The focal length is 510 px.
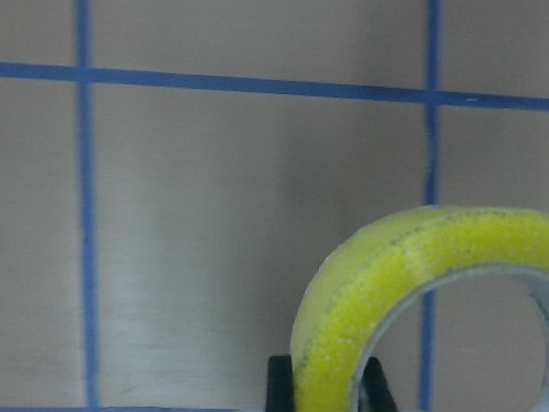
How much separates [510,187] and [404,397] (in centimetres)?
17.5

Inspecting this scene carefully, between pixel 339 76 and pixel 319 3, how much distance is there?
52 mm

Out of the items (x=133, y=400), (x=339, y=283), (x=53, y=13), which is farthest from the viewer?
(x=133, y=400)

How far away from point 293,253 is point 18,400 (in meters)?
0.227

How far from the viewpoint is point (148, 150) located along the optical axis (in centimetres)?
36.5

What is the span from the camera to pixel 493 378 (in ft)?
1.250

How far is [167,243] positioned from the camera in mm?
371

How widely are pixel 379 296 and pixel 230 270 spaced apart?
0.817 ft

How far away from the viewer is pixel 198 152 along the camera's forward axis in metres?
0.365

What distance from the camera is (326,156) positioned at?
1.200ft

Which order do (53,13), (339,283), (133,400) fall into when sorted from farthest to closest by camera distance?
(133,400), (53,13), (339,283)

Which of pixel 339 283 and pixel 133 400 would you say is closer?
pixel 339 283

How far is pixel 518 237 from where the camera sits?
5.31 inches

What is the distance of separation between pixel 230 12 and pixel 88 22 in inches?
3.92

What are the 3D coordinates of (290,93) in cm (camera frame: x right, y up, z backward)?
(1.2, 8.0, -36.1)

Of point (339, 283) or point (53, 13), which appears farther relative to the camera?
point (53, 13)

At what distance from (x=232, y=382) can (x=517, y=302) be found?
0.726 ft

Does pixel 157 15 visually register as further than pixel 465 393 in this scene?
No

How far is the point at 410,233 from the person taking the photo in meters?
0.134

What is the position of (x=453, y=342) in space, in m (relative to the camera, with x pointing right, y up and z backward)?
(0.134, -0.103, -0.378)

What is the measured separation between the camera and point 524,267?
136mm

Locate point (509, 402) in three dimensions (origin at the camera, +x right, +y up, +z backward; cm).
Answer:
(17.9, -15.0, -38.3)

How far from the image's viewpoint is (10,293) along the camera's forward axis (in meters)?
0.367
